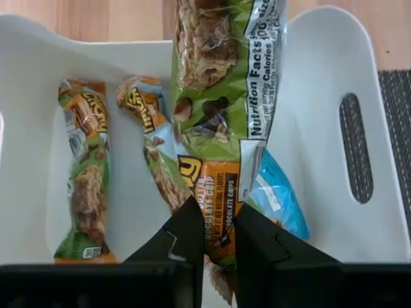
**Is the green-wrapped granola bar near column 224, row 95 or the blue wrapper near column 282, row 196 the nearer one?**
green-wrapped granola bar

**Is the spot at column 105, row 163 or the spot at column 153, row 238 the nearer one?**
spot at column 153, row 238

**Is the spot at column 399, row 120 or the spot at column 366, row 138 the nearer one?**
spot at column 366, row 138

